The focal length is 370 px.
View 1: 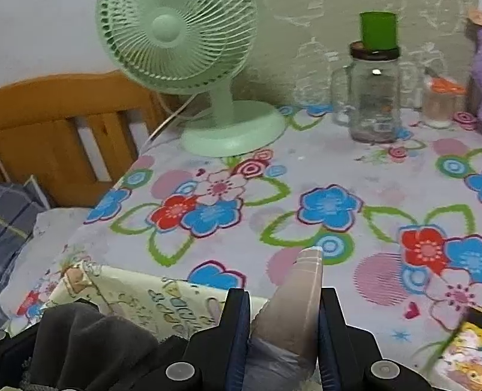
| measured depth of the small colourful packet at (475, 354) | 0.21 metres |
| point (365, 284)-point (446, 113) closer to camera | Point (365, 284) |
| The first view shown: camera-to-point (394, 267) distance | 0.33 metres |
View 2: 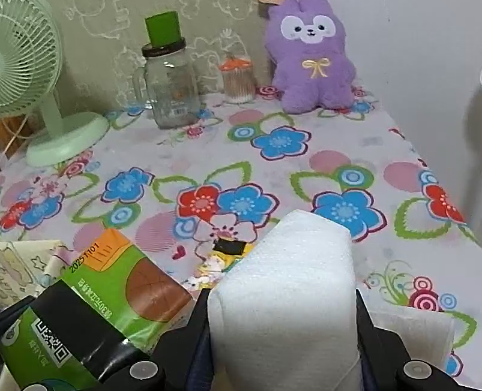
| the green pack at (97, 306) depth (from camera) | 0.12 metres |
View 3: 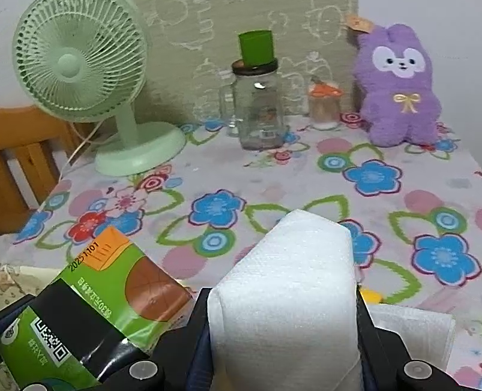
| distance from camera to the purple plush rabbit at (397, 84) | 0.53 metres |
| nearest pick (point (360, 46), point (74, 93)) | Point (74, 93) |
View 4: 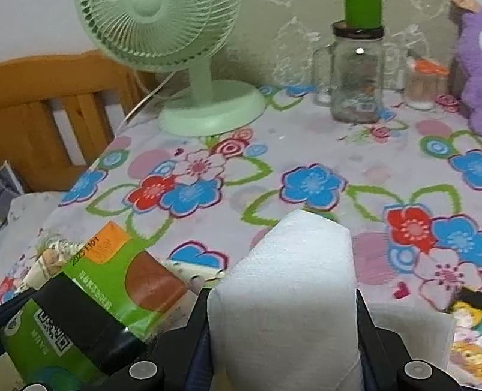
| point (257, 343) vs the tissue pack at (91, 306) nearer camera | Point (257, 343) |
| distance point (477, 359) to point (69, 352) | 0.25 metres |
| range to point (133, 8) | 0.38 metres |
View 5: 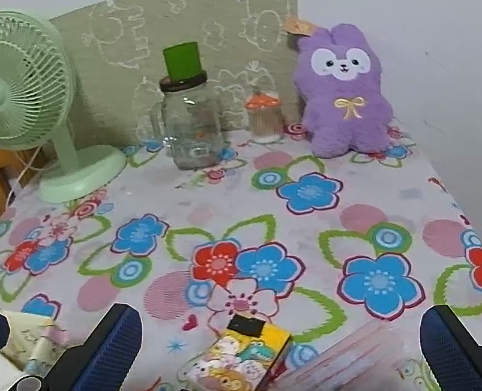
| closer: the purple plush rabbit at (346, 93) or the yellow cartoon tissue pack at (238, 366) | The yellow cartoon tissue pack |
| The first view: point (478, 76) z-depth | 0.46 metres |
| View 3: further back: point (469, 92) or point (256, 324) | Point (469, 92) |
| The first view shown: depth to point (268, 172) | 0.49 metres |
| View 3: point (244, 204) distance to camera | 0.48 metres |
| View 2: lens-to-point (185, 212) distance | 0.42 metres |
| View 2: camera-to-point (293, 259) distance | 0.11 metres |
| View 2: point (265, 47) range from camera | 0.60 metres |
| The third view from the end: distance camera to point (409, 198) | 0.44 metres |
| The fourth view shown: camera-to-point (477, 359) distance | 0.20 metres |
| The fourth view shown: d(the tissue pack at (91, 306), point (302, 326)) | 0.08 metres |
